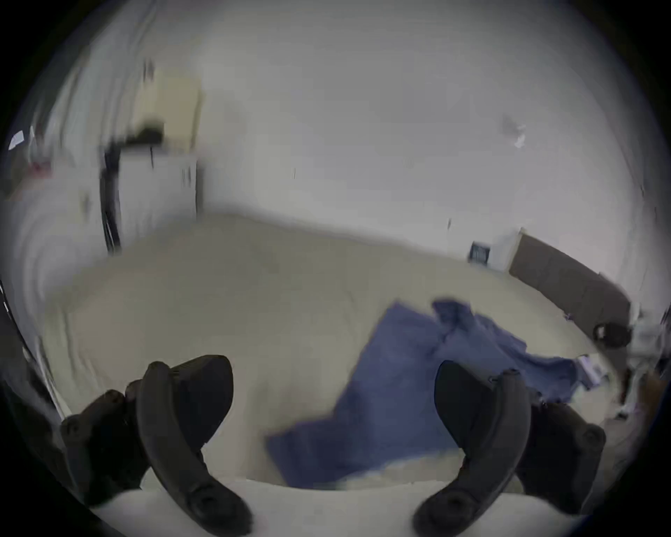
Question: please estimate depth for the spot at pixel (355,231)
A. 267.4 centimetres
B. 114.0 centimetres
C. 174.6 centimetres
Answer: B

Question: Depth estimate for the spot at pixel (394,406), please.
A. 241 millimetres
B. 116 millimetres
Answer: A

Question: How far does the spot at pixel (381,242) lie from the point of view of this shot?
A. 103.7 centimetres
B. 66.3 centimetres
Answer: A

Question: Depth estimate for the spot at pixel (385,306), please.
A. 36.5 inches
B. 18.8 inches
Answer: B

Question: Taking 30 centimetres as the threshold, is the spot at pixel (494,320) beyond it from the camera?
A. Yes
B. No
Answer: A

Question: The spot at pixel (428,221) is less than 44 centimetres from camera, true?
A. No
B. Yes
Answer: A

